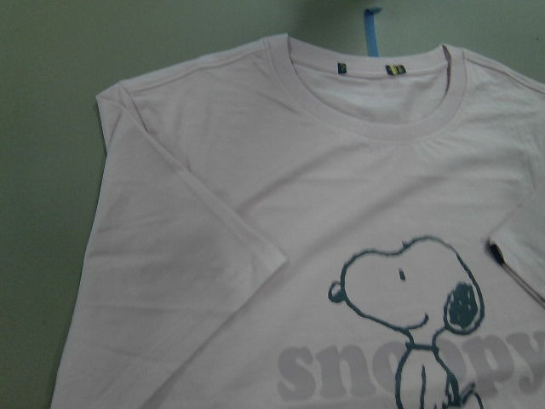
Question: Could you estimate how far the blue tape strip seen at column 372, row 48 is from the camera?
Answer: Around 0.369 m

